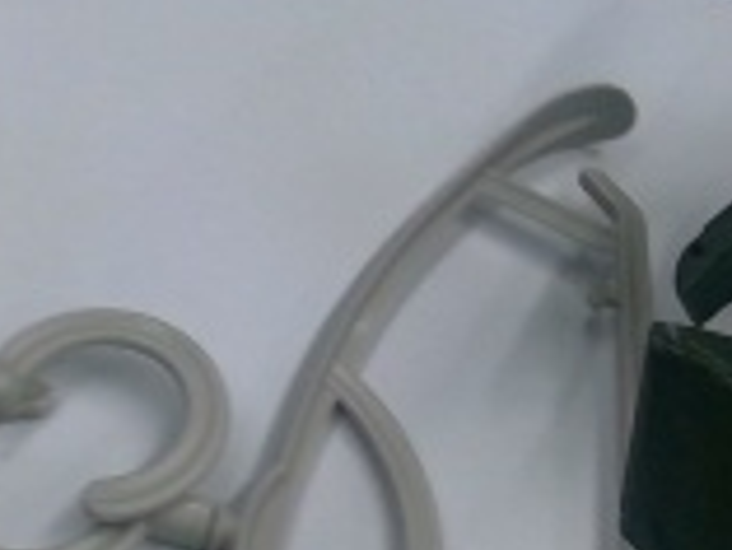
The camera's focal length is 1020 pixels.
The distance between the lens and pixel (x=2, y=412) is 256 millimeters.
Looking at pixel (x=254, y=198) and pixel (x=44, y=407), the one further back is pixel (x=254, y=198).
Between pixel (x=2, y=412) and pixel (x=254, y=198), the distance is 120 millimeters.
The z-distance from the camera to pixel (x=617, y=445) is 301 millimeters.
Checking pixel (x=571, y=389) against pixel (x=2, y=538), the one with less depth is pixel (x=2, y=538).
The depth of pixel (x=435, y=379) is 303 millimeters.
The distance of pixel (x=571, y=389) from pixel (x=617, y=445) is about 21 millimeters.
